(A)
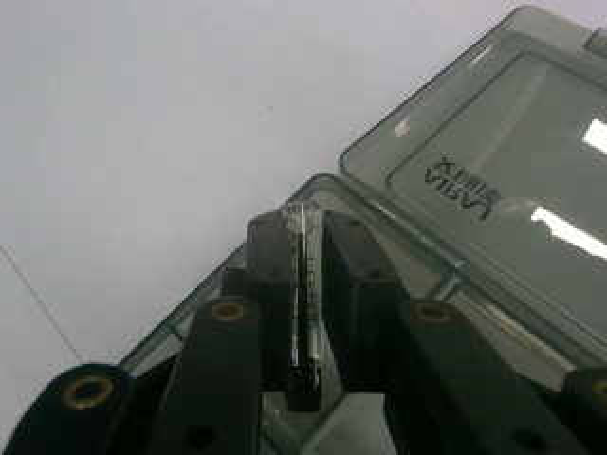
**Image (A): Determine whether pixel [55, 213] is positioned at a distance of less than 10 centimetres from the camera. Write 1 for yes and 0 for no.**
0

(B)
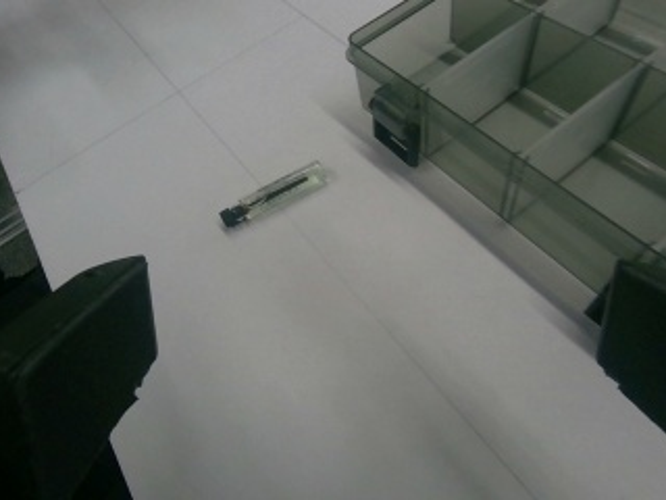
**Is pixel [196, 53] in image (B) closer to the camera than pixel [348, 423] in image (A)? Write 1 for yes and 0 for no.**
0

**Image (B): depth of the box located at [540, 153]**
Around 15.7 centimetres.

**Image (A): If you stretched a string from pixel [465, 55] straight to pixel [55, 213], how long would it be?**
Around 19.8 centimetres.

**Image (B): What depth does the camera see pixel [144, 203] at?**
Around 22.9 centimetres.

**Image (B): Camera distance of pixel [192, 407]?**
Around 17.4 centimetres.

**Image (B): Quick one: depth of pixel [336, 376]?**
Around 17.0 centimetres.

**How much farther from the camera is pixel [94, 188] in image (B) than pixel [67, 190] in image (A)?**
6.6 centimetres.

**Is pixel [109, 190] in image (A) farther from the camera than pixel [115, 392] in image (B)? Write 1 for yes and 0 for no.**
1

